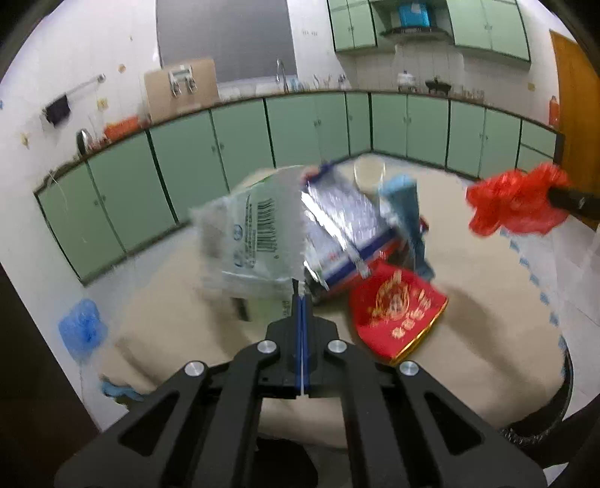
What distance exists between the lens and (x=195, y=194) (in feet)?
4.853

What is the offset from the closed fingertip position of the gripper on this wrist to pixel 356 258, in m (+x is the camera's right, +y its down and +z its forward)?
(0.053, -0.023, 0.087)

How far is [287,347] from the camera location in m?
0.084

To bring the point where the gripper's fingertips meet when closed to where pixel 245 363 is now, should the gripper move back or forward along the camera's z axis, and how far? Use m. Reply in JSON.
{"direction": "back", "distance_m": 0.061}

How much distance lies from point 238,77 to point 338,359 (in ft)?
7.847

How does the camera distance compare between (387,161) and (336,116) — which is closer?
(336,116)

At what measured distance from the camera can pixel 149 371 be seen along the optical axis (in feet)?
0.625

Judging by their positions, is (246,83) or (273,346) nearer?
(273,346)

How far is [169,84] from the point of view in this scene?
1149 mm

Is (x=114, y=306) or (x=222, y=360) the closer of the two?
(x=222, y=360)

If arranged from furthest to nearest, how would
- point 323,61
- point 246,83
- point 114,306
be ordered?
point 323,61 > point 246,83 > point 114,306

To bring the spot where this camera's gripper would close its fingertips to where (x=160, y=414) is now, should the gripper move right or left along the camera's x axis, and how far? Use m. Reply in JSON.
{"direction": "left", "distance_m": 0.043}

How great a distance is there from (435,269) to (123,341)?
416mm

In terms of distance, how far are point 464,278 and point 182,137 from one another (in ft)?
5.235

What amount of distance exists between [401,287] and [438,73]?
295.5 cm

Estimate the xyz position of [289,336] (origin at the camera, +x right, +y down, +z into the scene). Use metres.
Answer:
(-0.005, 0.037, 0.091)

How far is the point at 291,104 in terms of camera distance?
1.634 m

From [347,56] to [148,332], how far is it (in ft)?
11.536

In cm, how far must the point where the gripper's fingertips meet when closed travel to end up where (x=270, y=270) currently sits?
3.0

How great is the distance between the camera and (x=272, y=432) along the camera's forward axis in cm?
15.4

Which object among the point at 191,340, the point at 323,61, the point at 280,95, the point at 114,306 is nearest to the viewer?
the point at 191,340

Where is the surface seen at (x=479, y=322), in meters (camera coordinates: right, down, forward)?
(0.193, 0.082, 0.184)

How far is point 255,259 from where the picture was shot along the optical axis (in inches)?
5.79

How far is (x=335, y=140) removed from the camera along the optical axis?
2.123m

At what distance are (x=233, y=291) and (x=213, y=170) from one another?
1.560 metres

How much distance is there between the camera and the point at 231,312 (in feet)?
0.800

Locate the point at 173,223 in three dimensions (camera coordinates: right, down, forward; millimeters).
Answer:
(-906, -158, 1447)
